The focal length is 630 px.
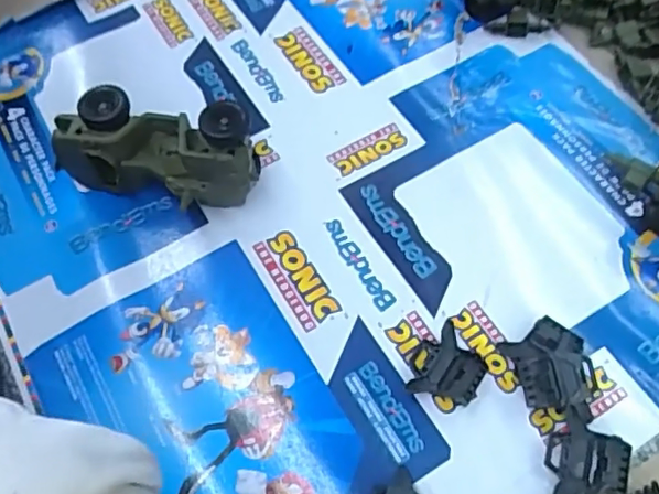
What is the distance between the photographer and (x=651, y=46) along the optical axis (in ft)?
2.10

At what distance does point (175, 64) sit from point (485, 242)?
0.39 metres

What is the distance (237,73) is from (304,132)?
0.363 ft

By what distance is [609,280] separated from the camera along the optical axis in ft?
1.78

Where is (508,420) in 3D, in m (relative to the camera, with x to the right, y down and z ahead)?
(0.139, 0.135, 0.490)

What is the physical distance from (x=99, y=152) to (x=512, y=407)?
1.325 ft

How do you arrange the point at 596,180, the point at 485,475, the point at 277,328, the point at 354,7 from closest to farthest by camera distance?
the point at 485,475
the point at 277,328
the point at 596,180
the point at 354,7

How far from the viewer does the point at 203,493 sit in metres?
0.47

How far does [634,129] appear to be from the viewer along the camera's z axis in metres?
0.61

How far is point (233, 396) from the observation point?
1.668 feet

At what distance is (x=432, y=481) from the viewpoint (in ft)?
1.54

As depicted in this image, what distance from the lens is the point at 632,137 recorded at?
61.0cm

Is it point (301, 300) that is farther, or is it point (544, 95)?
point (544, 95)

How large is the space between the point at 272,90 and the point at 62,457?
0.48 meters

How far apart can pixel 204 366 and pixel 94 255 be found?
0.513ft

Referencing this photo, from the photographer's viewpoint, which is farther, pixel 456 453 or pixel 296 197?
pixel 296 197

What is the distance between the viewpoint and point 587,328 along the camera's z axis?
523 millimetres

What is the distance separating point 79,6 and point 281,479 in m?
0.58

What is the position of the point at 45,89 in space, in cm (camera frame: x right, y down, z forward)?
(-30.5, -16.9, 67.9)

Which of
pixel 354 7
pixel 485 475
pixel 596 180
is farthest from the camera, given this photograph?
pixel 354 7

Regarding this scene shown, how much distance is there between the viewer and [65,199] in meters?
0.61

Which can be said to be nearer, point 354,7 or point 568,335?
point 568,335

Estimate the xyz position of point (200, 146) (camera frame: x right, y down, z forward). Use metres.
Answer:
(-0.113, -0.088, 0.548)
